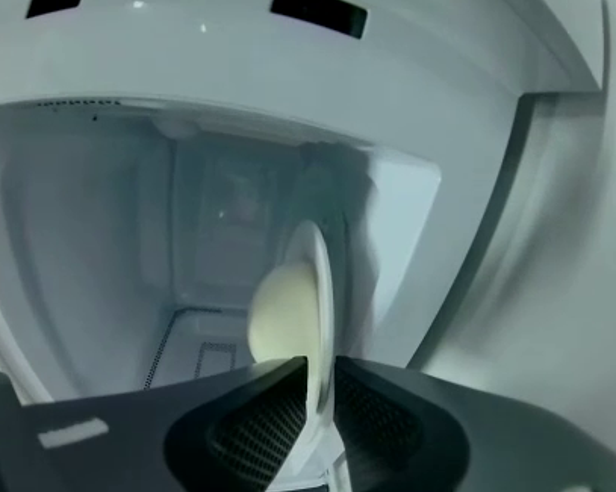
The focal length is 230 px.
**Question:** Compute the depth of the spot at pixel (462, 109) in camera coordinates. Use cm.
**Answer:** Maybe 6.2 centimetres.

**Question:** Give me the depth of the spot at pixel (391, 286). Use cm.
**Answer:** It's about 9.4 centimetres away.

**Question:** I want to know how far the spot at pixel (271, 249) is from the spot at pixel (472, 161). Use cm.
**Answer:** Roughly 31.3 centimetres.

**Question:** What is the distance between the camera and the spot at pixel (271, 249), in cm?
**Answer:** The depth is 35.8 centimetres.

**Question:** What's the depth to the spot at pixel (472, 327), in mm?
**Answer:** 100 millimetres from the camera.

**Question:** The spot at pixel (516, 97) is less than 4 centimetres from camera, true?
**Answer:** No.

